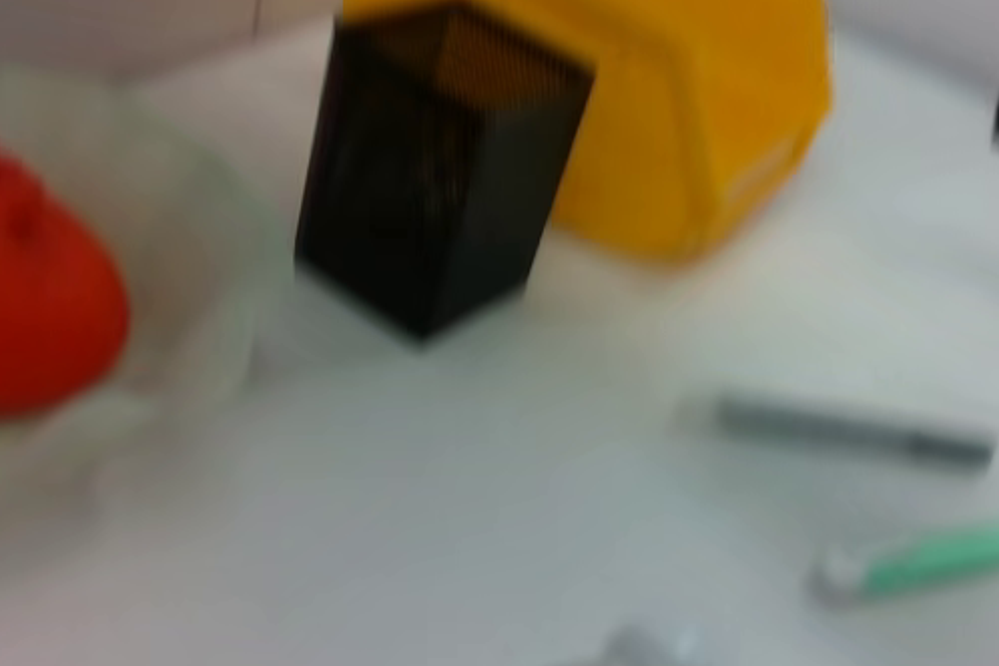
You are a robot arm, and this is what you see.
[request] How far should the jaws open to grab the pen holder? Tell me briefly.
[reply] The real width of the pen holder is roughly 9.5 cm.
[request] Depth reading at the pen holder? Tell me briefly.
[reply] The range from the camera to the pen holder is 41.5 cm.
